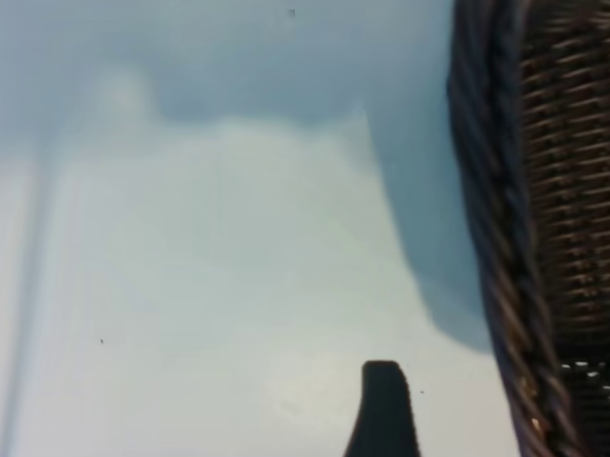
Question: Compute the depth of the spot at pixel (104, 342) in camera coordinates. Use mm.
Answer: 227 mm

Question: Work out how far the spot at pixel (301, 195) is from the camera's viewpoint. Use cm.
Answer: 21 cm

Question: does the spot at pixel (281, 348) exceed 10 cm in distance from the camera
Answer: Yes

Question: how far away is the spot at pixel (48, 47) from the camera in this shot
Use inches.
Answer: 8 in

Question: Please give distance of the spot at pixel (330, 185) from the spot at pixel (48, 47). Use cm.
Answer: 12 cm

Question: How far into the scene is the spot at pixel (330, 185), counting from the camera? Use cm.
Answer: 21 cm

